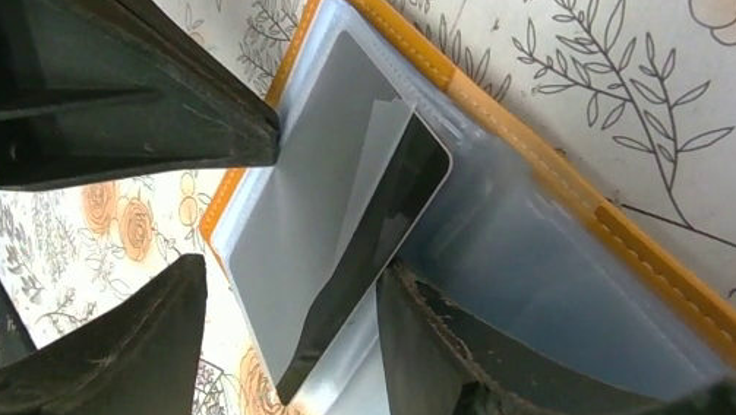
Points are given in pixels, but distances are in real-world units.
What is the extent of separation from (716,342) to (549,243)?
32 millimetres

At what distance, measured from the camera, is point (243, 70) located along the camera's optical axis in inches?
8.12

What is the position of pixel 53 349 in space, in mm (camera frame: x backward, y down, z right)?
(-85, 20, -44)

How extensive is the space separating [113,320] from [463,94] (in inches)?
3.54

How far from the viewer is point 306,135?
0.170m

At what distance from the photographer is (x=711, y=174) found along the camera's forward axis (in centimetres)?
11.6

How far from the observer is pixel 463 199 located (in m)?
0.142

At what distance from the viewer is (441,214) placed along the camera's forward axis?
5.72 inches

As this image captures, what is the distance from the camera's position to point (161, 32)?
15.9cm

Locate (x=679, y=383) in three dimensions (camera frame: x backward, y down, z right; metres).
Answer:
(-0.113, 0.030, 0.052)

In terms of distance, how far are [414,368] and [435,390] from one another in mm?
14

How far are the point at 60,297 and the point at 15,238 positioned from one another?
80mm

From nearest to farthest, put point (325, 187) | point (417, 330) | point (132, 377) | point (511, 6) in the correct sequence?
point (132, 377) < point (417, 330) < point (511, 6) < point (325, 187)

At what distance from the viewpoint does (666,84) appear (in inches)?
4.74

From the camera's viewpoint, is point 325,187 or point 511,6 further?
point 325,187

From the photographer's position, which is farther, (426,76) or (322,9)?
(322,9)

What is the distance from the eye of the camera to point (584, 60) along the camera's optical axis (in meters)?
0.130

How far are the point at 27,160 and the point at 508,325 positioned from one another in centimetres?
13.6

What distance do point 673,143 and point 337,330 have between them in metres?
0.084

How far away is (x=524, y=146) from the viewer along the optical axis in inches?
5.39

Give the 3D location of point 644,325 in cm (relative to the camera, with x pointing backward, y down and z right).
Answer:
(-11.7, 2.1, 4.8)

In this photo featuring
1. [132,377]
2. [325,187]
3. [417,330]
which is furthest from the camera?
[325,187]

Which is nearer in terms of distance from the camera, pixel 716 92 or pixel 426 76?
pixel 716 92
